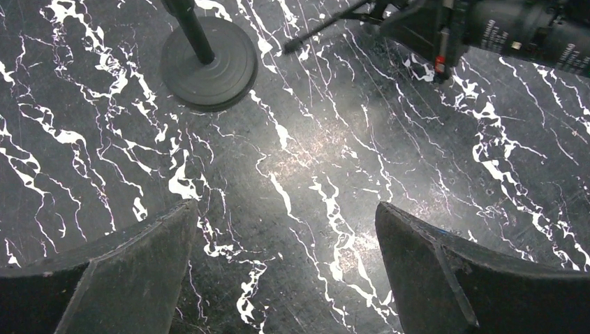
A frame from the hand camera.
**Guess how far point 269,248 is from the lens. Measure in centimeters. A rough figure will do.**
33 centimeters

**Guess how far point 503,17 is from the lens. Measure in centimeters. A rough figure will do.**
24 centimeters

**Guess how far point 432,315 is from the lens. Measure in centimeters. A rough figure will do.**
9 centimeters

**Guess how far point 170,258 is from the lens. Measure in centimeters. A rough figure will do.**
12 centimeters

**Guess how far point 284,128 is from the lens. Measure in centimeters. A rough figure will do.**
35 centimeters

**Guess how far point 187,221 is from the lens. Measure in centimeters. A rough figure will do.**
13 centimeters

